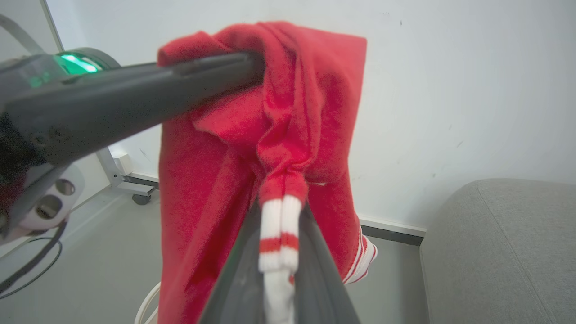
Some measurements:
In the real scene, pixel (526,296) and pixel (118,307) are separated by 79.4 centimetres, point to point.
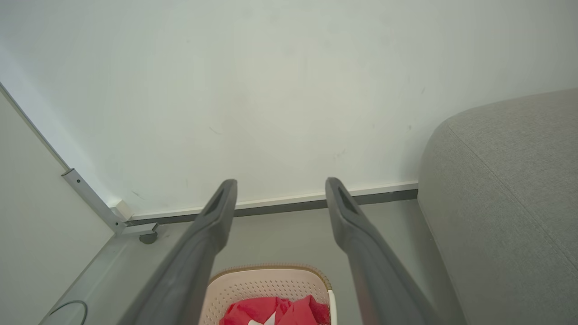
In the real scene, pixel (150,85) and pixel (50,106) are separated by 41.7 centimetres, point to point.
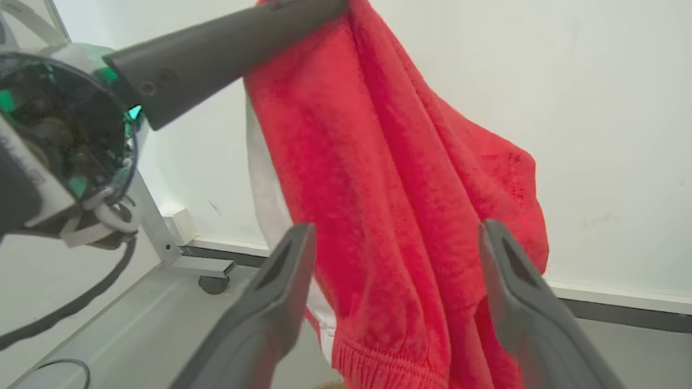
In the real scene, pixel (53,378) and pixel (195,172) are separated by 48.5 centimetres, point to point.
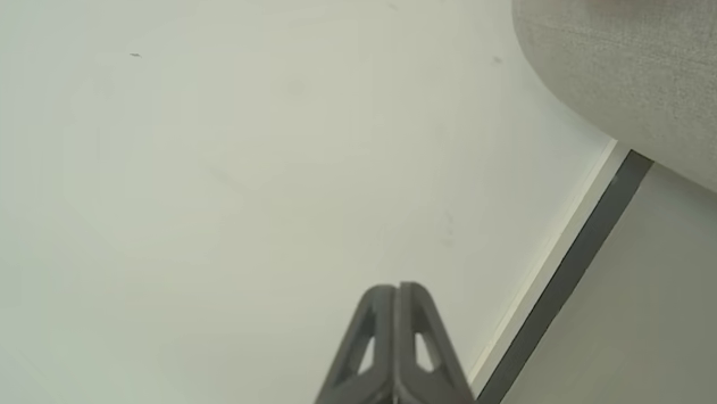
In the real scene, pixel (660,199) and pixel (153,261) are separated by 57.8 centimetres, point to point.
